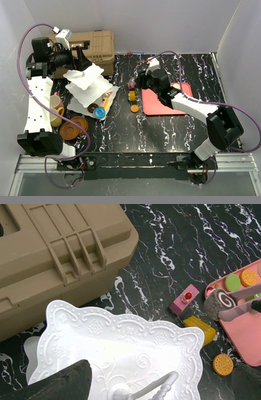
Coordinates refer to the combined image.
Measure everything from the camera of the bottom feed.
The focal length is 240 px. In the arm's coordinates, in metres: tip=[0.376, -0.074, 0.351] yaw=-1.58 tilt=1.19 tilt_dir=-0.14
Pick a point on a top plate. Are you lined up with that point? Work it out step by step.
Top plate: at (99, 351)
Going straight down, the gripper lands at: (136, 378)
Error right in the picture ~ -0.034 m
Error up in the picture ~ 0.022 m
Picture right, in the arm's axes = (cos(yaw), sin(yaw)) = (cos(-1.58), sin(-1.58)) = (-0.009, -1.000)
Picture up, in the arm's axes = (-sin(yaw), cos(yaw)) = (1.000, -0.009)
Move = error right * picture right + error up * picture up = -0.034 * (-0.009, -1.000) + 0.022 * (1.000, -0.009) = (0.022, 0.034) m
Target = tip + move = (0.376, -0.074) + (0.022, 0.034) = (0.398, -0.040) m
Length of the move = sqrt(0.022**2 + 0.034**2) = 0.040 m
Lined up (within 0.02 m)? 0.040 >= 0.02, so no
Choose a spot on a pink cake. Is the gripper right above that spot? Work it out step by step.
Pink cake: at (184, 300)
Going straight down, the gripper lands at: (136, 378)
Error right in the picture ~ 0.136 m
Error up in the picture ~ 0.191 m
Picture right, in the arm's axes = (cos(yaw), sin(yaw)) = (cos(-1.58), sin(-1.58)) = (-0.009, -1.000)
Picture up, in the arm's axes = (-sin(yaw), cos(yaw)) = (1.000, -0.009)
Move = error right * picture right + error up * picture up = 0.136 * (-0.009, -1.000) + 0.191 * (1.000, -0.009) = (0.190, -0.138) m
Target = tip + move = (0.376, -0.074) + (0.190, -0.138) = (0.566, -0.212) m
Length of the move = sqrt(0.190**2 + (-0.138)**2) = 0.235 m
Lined up (within 0.02 m)? 0.235 >= 0.02, so no
